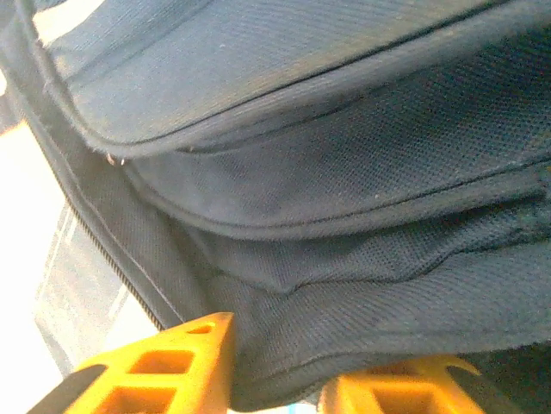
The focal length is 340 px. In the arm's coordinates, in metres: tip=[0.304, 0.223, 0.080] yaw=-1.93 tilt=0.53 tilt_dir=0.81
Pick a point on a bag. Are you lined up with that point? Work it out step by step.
Bag: pixel (337, 226)
Spot straight below the gripper: (276, 327)
Gap right in the picture ≈ 0.016 m
Gap up in the picture ≈ 0.032 m
Picture right, in the arm's axes = (cos(yaw), sin(yaw)) = (cos(-1.93), sin(-1.93)) = (-0.352, -0.936)
Picture up, in the arm's axes = (-sin(yaw), cos(yaw)) = (0.936, -0.352)
Move = gap right × picture right + gap up × picture up = 0.016 × (-0.352, -0.936) + 0.032 × (0.936, -0.352) = (0.024, -0.026) m
Goal = tip + move = (0.304, 0.223) + (0.024, -0.026) = (0.328, 0.197) m
Length of the move = √(0.024² + (-0.026)²) = 0.035 m
Lined up (within 0.02 m)? 0.035 ≥ 0.02, so no
